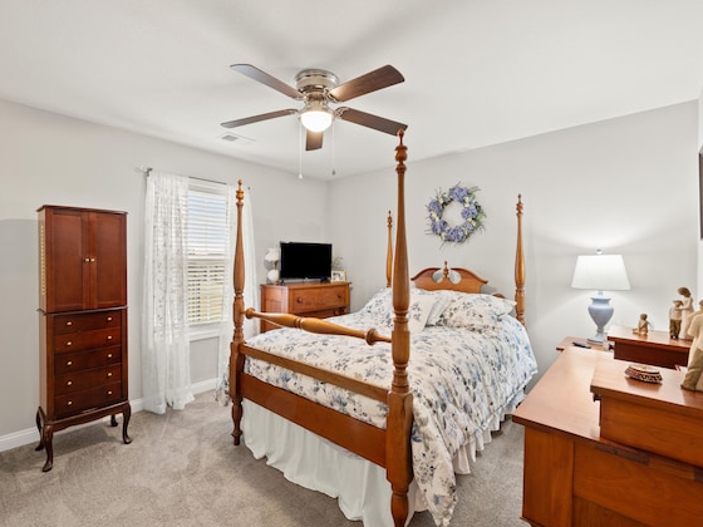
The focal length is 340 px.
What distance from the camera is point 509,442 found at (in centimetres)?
272

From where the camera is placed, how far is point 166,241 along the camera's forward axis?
3283 mm

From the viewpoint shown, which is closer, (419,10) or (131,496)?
(419,10)

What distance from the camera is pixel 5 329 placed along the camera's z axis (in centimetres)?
247

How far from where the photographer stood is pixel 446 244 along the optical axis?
4029 millimetres

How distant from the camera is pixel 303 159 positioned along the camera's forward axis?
159 inches

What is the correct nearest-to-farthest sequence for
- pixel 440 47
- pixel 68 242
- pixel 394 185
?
1. pixel 440 47
2. pixel 68 242
3. pixel 394 185

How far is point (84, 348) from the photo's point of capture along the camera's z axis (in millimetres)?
2382

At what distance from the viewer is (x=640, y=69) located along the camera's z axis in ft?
7.44

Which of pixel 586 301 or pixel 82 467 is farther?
pixel 586 301

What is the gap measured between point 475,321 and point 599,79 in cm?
195

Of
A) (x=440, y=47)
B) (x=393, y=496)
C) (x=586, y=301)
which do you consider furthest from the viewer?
(x=586, y=301)

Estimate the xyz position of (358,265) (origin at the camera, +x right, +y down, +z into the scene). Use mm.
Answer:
(78, 25, 4801)

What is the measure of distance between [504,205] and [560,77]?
148 cm

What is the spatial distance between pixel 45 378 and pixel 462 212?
13.1 feet

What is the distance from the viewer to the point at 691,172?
9.06 ft

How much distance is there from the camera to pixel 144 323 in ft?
10.5

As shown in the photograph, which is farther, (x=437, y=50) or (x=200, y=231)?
(x=200, y=231)

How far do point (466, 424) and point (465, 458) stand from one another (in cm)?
27

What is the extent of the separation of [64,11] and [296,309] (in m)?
3.07

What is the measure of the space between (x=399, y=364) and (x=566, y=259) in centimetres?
247

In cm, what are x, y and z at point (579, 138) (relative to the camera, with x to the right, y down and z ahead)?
(205, -113, 320)

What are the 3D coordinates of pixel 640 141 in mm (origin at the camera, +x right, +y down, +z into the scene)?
(2368, -1009, 2935)
